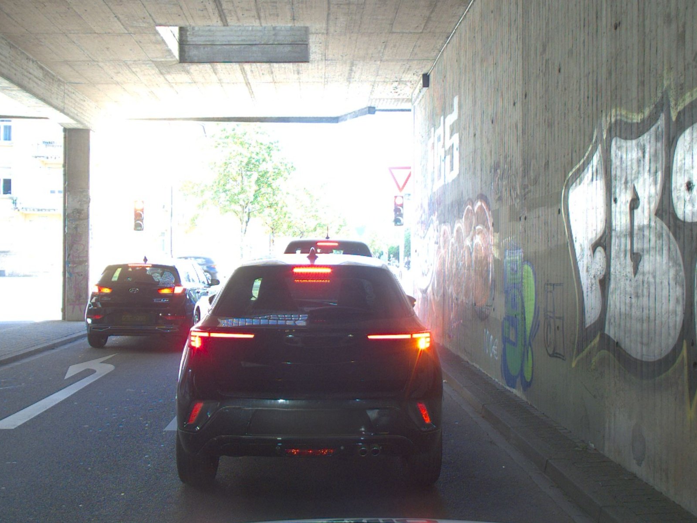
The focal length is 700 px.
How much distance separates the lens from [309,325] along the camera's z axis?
14.1 feet

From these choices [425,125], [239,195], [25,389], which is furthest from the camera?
[239,195]

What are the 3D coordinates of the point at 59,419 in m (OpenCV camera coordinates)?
(-2.70, 1.41, 6.57)

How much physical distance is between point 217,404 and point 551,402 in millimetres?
3616

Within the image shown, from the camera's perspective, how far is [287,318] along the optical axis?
438 centimetres

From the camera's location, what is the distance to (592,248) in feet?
18.7

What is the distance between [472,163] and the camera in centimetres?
1000

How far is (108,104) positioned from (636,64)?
13082 mm

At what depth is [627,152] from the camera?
16.6ft

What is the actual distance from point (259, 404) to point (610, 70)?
3.54 m

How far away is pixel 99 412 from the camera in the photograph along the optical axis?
6.93 m

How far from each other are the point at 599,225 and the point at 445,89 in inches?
273

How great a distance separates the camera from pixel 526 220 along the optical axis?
296 inches

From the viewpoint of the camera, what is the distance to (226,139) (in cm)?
5405

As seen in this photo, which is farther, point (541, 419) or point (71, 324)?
point (71, 324)

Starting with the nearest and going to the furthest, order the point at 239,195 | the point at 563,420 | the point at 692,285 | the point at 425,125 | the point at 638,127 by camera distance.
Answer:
1. the point at 692,285
2. the point at 638,127
3. the point at 563,420
4. the point at 425,125
5. the point at 239,195

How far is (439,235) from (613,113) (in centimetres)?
736

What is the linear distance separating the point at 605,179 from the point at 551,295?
4.91 feet

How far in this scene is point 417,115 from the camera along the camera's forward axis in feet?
50.6

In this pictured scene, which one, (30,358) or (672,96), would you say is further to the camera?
(30,358)

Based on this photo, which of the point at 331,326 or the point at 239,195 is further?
the point at 239,195

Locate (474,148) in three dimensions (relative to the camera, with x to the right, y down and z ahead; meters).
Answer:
(1.77, -1.51, 9.89)

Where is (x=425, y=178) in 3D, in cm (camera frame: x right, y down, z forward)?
(157, -160, 1435)
